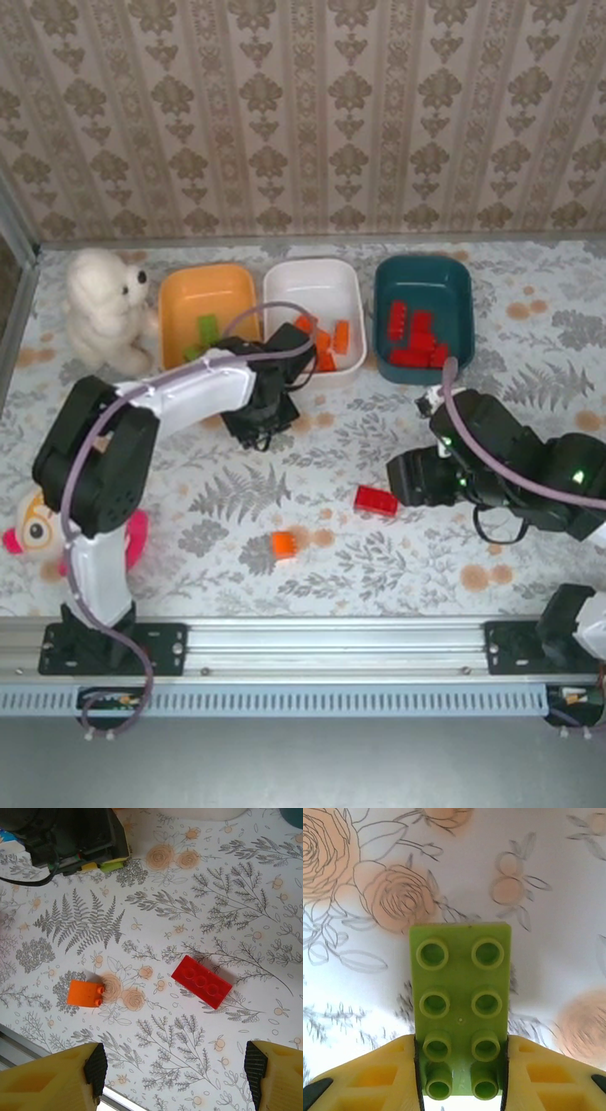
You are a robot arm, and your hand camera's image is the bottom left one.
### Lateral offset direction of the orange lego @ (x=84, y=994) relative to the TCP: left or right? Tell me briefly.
Should be left.

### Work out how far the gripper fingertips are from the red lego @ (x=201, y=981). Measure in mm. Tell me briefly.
186 mm.

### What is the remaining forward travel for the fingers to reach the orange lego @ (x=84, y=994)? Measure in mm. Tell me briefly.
195 mm or so.

